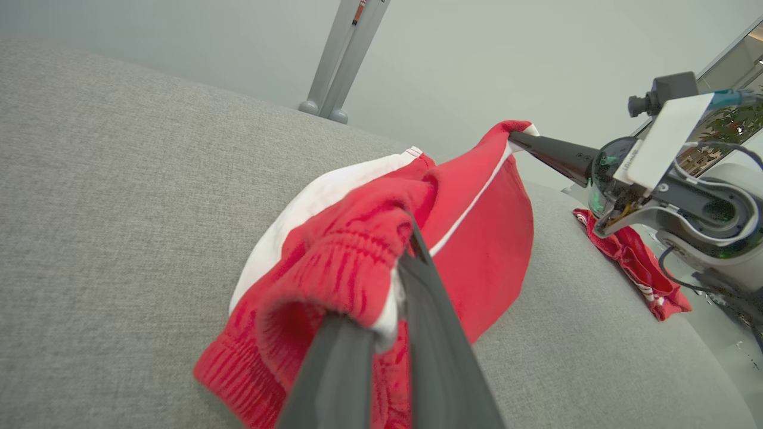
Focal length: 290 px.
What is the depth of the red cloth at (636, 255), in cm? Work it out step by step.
Real size ≈ 4.5 cm
Endpoints: (623, 268), (647, 247)
Size in pixels = √((647 − 623)² + (268 − 247)²) = 32 px
Depth = focal length × real size ÷ size in pixels = 290 × 4.5 ÷ 32 = 40.8 cm
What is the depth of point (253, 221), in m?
0.187
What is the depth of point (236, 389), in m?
0.114
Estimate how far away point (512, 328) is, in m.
0.229
